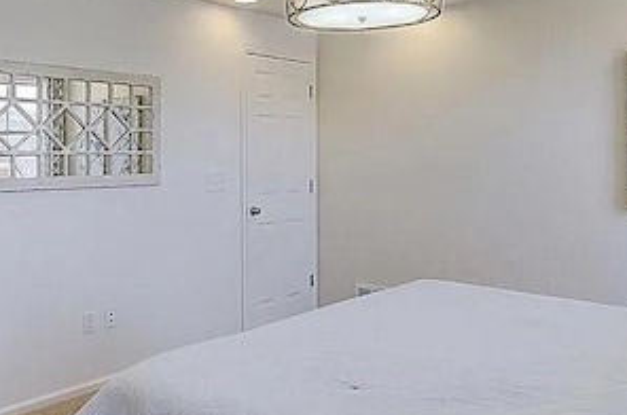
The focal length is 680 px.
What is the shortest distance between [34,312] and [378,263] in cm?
248

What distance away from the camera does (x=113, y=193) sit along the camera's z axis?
373 cm

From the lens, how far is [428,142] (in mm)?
4722

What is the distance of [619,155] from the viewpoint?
4100 millimetres

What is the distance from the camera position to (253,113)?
4666mm

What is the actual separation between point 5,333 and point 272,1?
8.37ft

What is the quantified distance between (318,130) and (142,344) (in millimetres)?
2117

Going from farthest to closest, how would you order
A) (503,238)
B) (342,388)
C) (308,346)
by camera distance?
(503,238)
(308,346)
(342,388)

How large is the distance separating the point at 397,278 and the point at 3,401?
270 centimetres

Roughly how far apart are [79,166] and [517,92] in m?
2.67

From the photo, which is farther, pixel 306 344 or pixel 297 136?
pixel 297 136

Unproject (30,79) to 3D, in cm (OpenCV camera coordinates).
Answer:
(-143, -65, 325)

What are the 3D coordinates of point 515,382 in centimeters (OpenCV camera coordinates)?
(50, 44, 193)

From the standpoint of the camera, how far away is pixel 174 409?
1.67 metres

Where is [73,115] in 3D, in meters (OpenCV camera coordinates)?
(-1.29, -0.49, 3.49)

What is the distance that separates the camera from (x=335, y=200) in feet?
17.0

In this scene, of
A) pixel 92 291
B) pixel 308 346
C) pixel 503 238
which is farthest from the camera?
pixel 503 238

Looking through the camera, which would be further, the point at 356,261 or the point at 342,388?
the point at 356,261

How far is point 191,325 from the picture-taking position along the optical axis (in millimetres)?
4303

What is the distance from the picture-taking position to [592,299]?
4.27 meters

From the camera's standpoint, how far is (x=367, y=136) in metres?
4.99

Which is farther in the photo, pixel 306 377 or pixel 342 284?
pixel 342 284

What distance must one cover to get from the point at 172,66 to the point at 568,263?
2599mm
